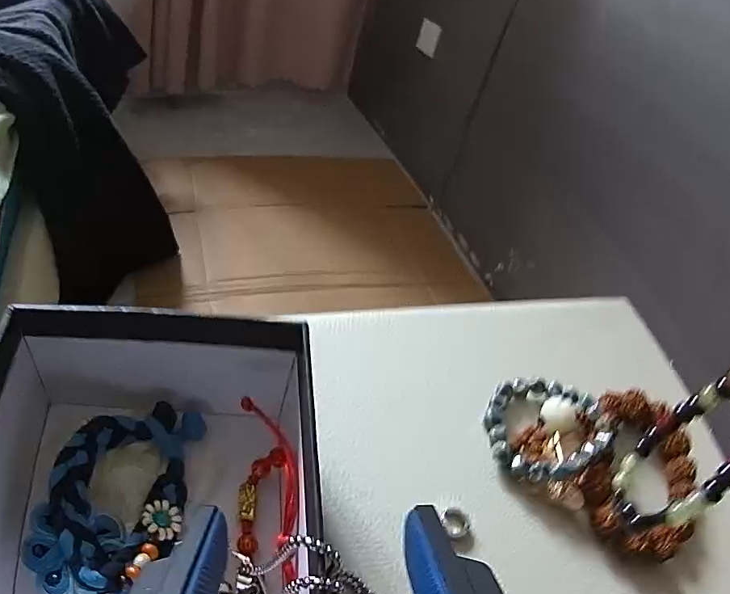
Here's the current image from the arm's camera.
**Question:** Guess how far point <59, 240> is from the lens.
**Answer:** The image puts point <59, 240> at a depth of 580 millimeters.

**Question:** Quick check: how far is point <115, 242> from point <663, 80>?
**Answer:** The actual distance between point <115, 242> and point <663, 80> is close to 865 millimeters.

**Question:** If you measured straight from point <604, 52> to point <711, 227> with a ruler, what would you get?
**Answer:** The segment joining point <604, 52> and point <711, 227> has a length of 331 millimeters.

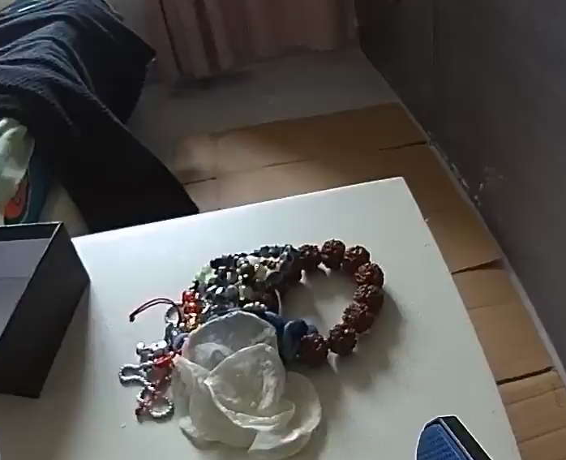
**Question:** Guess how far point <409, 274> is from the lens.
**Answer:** The image puts point <409, 274> at a depth of 329 millimeters.

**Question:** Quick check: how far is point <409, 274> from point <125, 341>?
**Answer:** The actual distance between point <409, 274> and point <125, 341> is close to 196 millimeters.

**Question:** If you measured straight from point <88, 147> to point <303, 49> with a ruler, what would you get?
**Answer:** The segment joining point <88, 147> and point <303, 49> has a length of 1066 millimeters.

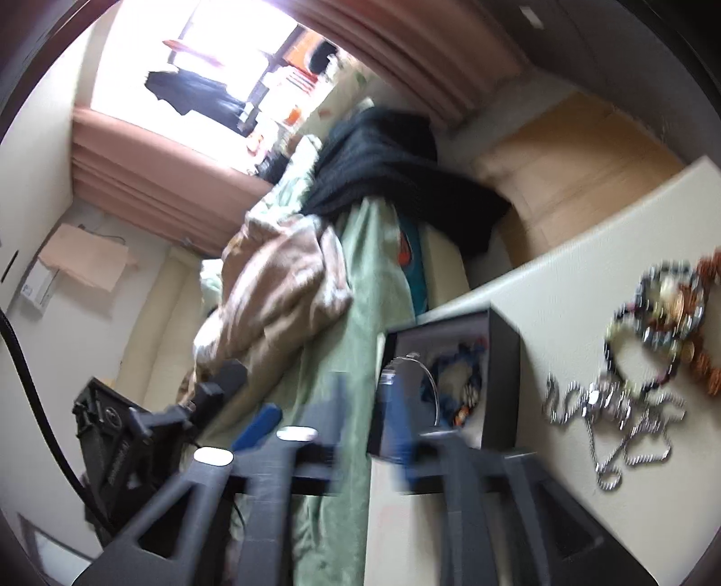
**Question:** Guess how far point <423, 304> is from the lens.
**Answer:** The image puts point <423, 304> at a depth of 530 millimeters.

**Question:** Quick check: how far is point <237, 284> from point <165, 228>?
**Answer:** The actual distance between point <237, 284> and point <165, 228> is close to 1879 millimeters.

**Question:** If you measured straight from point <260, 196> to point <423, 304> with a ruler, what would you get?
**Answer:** The segment joining point <260, 196> and point <423, 304> has a length of 1537 millimeters.

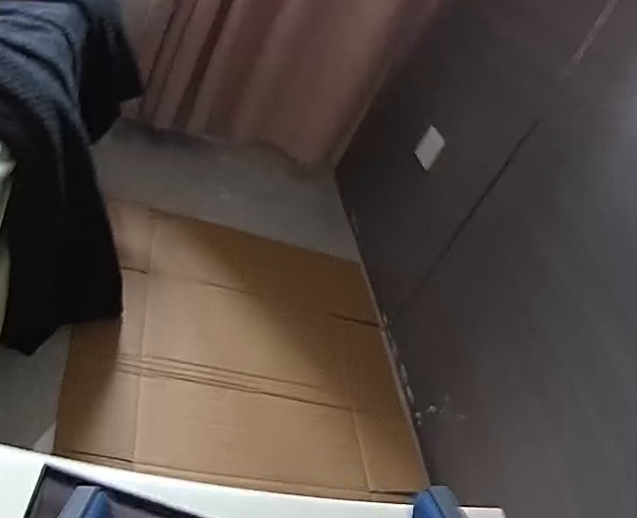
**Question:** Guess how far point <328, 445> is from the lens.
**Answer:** The image puts point <328, 445> at a depth of 979 millimeters.

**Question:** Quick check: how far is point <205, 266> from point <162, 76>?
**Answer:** The actual distance between point <205, 266> and point <162, 76> is close to 566 millimeters.

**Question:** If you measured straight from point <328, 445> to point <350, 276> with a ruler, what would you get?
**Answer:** The segment joining point <328, 445> and point <350, 276> has a length of 541 millimeters.

